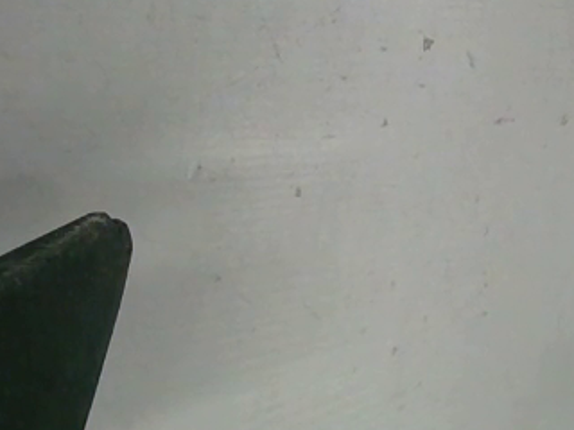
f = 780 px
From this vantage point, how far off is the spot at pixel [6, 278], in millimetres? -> Looks like 112 millimetres.
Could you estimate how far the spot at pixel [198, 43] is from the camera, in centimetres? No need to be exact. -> The camera is 21 centimetres from the spot at pixel [198, 43].
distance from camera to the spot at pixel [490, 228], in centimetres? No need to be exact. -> It's 31 centimetres away.
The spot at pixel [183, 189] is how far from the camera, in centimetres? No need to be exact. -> I'd say 22 centimetres.
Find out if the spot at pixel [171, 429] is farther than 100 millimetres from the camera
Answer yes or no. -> yes
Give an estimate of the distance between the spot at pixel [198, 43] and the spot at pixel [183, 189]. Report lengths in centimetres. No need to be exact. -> About 4 centimetres apart.
